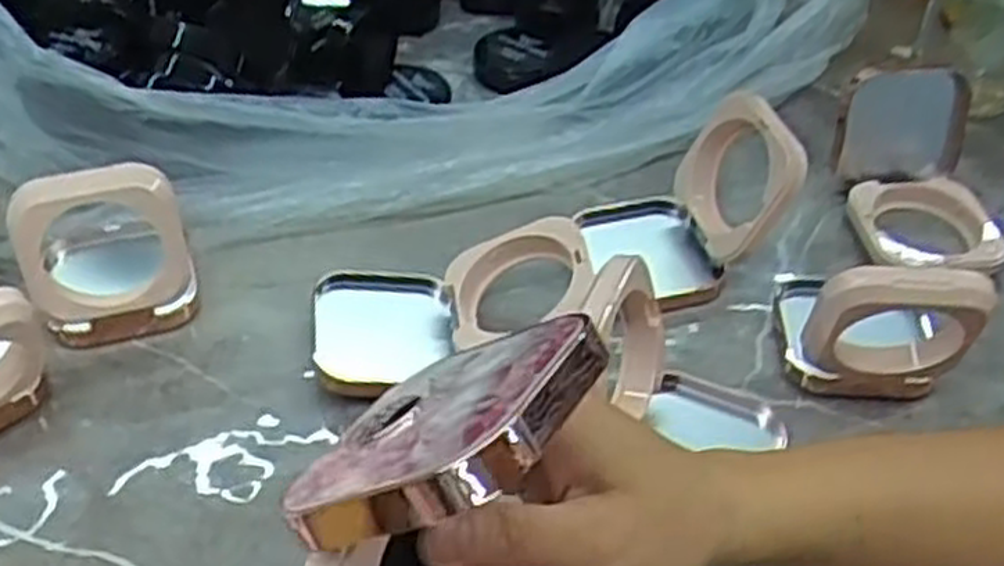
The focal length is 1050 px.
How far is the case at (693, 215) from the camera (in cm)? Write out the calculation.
Edges: (593, 273), (785, 124)
Physical size: about 13.2 cm
Size in the image = sqrt((785 - 593)^2 + (273 - 124)^2) = 243 px
Depth = focal length * physical size / size in the image = 1050 * 13.2 / 243 = 57.0 cm
